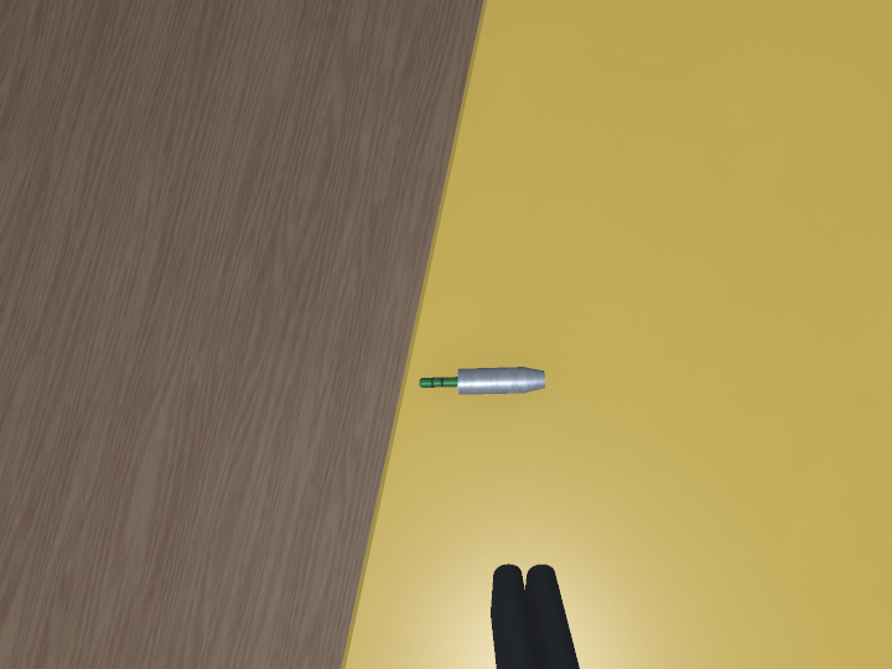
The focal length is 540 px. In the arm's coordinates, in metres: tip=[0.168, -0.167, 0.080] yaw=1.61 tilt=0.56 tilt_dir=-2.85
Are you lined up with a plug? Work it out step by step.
Plug: pixel (491, 380)
Spot straight below the gripper: (519, 518)
Offset right in the image ≈ -0.009 m
Offset up in the image ≈ 0.046 m
Image right, in the arm's axes = (cos(yaw), sin(yaw)) = (cos(1.61), sin(1.61)) = (-0.039, 0.999)
Image up, in the arm's axes = (-sin(yaw), cos(yaw)) = (-0.999, -0.039)
Move = offset right × image right + offset up × image up = -0.009 × (-0.039, 0.999) + 0.046 × (-0.999, -0.039) = (-0.046, -0.011) m
Target = tip + move = (0.168, -0.167) + (-0.046, -0.011) = (0.122, -0.178) m
Length of the move = √((-0.046)² + (-0.011)²) = 0.047 m
Lined up (within 0.02 m)? 0.047 ≥ 0.02, so no
